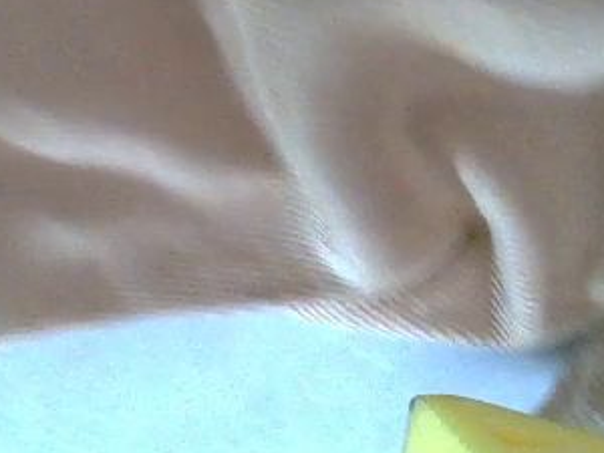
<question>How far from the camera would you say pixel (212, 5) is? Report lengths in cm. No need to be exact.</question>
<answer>That's 13 cm.</answer>
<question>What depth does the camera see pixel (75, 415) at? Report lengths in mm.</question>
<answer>That's 163 mm.</answer>
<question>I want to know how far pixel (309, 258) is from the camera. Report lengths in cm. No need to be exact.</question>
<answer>I'd estimate 16 cm.</answer>
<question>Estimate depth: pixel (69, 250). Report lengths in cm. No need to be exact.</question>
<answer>Depth: 14 cm.</answer>
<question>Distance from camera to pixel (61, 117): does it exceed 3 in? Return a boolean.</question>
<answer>True</answer>
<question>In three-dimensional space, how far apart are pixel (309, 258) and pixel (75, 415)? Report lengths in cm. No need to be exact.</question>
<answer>~6 cm</answer>
